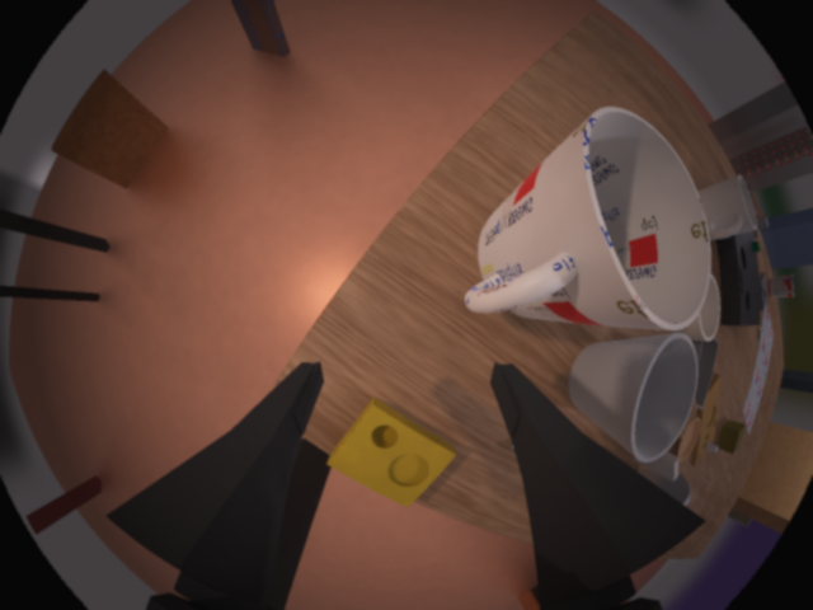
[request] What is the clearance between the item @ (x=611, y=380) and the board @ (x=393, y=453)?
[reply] 9.6 cm
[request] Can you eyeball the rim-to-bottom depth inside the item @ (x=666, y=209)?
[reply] 11.0 cm
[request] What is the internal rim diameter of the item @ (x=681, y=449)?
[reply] 5.7 cm
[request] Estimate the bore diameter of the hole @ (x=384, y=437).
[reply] 1.7 cm
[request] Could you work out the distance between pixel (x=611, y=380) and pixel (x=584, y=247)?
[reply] 10.7 cm
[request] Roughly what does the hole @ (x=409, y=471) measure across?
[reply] 2.7 cm
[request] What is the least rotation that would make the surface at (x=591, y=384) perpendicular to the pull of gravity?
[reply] 81°
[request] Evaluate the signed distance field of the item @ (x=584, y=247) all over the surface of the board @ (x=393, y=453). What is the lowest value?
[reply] 7.9 cm
